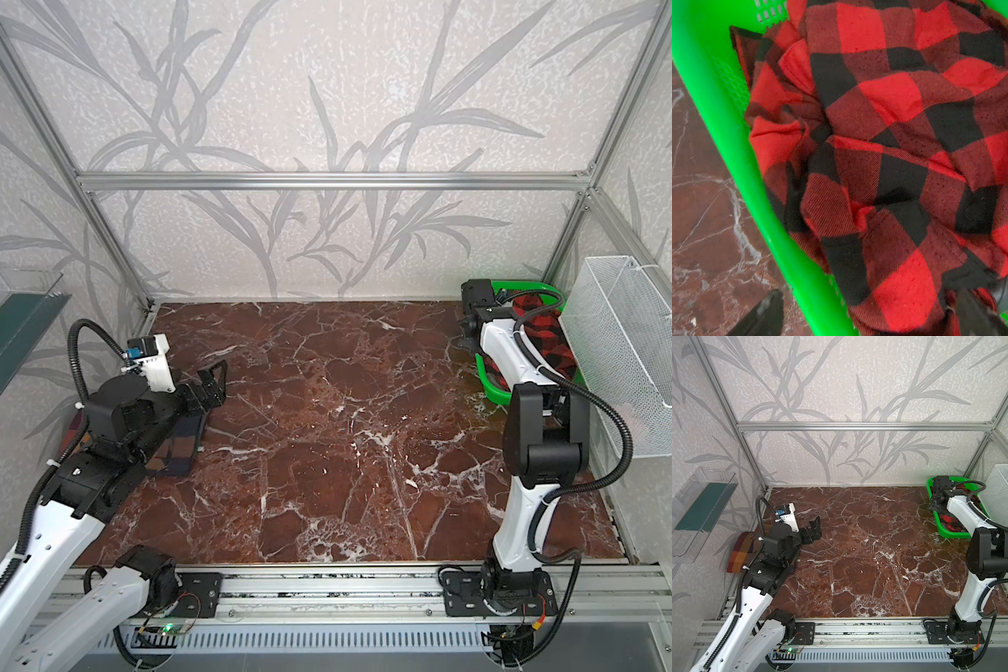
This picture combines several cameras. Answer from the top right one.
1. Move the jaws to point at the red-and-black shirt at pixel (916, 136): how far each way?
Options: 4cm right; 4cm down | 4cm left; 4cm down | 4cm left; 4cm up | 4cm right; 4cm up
4cm right; 4cm up
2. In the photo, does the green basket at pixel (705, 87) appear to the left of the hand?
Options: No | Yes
Yes
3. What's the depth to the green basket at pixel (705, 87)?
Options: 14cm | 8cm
14cm
